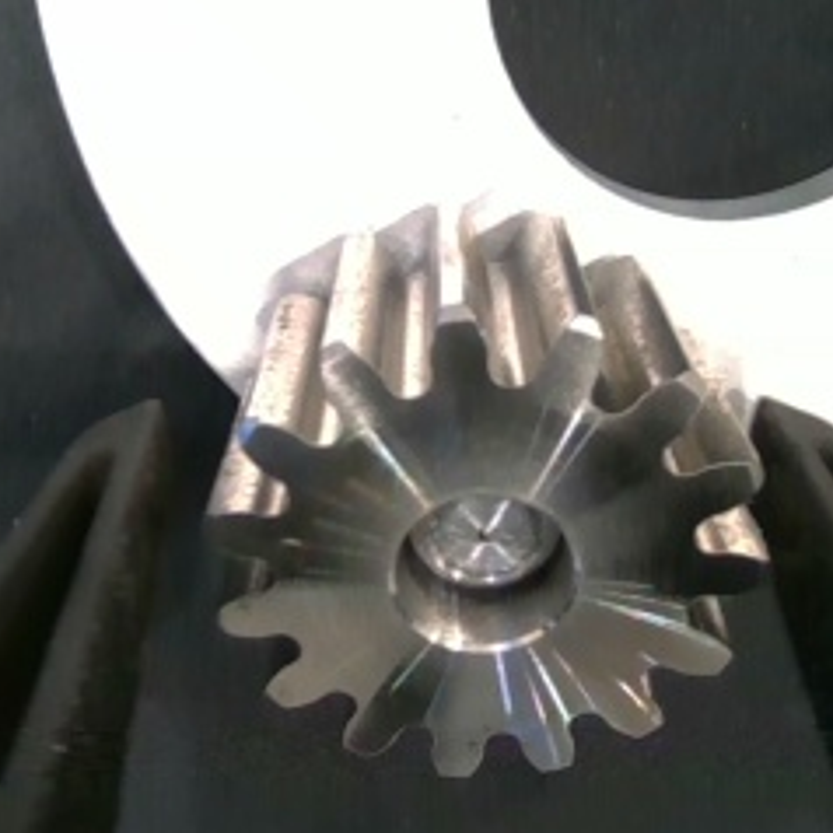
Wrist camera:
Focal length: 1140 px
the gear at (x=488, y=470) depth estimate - 0.100 metres
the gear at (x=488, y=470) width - 0.049 metres
